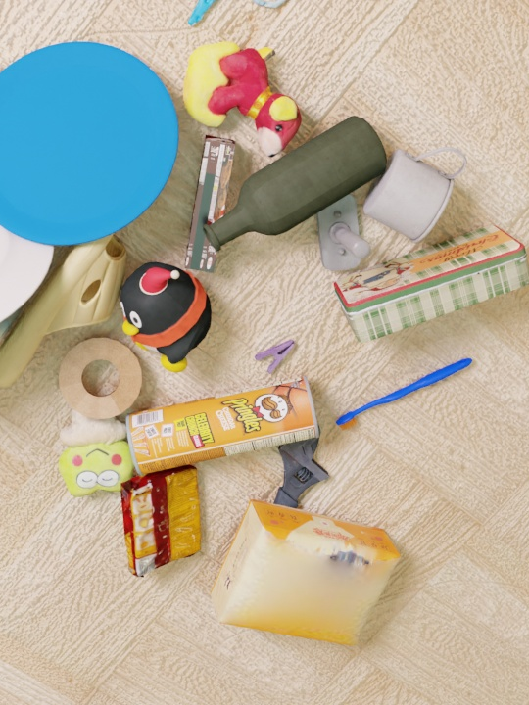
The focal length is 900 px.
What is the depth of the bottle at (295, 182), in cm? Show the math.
Opposite edges: (207, 237), (379, 136)
Real size: about 21.3 cm
Size in the image = sqrt((379 - 207)^2 + (237 - 136)^2) = 199 px
Distance = focal length * real size / size in the image = 900 * 21.3 / 199 = 96.3 cm
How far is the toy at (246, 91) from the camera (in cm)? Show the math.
Opposite edges: (184, 104), (297, 104)
Real size: about 12.0 cm
Size in the image = 297 - 184 = 113 px
Distance = focal length * real size / size in the image = 900 * 12.0 / 113 = 95.6 cm
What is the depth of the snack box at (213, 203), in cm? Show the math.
Opposite edges: (221, 138), (199, 271)
Real size: about 14.8 cm
Size in the image = sqrt((221 - 199)^2 + (271 - 138)^2) = 135 px
Distance = focal length * real size / size in the image = 900 * 14.8 / 135 = 98.7 cm
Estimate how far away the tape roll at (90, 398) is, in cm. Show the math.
Opposite edges: (58, 378), (142, 378)
Real size: about 9.7 cm
Size in the image = 142 - 58 = 84 px
Distance = focal length * real size / size in the image = 900 * 9.7 / 84 = 103.9 cm
